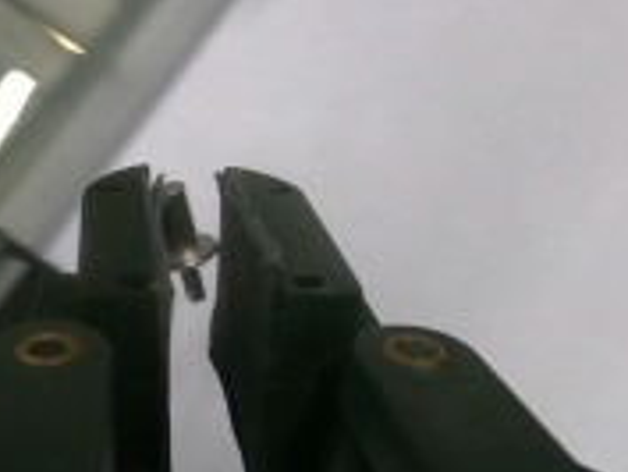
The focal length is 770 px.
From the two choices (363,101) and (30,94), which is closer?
(30,94)

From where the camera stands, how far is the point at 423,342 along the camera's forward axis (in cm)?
8.7

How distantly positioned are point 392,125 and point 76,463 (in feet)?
0.448

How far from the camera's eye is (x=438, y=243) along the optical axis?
0.185 metres

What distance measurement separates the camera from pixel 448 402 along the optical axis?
0.076 meters

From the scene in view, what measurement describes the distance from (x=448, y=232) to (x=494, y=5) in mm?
57

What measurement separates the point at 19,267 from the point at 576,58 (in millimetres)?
145

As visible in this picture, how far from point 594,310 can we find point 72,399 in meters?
0.153

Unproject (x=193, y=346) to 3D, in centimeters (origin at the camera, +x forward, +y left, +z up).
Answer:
(16.1, 2.6, -2.3)

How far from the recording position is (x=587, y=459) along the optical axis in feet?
0.619

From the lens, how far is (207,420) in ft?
0.523

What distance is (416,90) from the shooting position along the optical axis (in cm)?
19.0

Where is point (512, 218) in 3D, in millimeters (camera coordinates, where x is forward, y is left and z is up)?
(193, -44, 3)

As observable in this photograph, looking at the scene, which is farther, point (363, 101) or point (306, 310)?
point (363, 101)

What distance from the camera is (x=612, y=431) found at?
7.56 inches

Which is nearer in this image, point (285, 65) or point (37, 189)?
point (37, 189)

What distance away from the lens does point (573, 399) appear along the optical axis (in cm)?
19.0
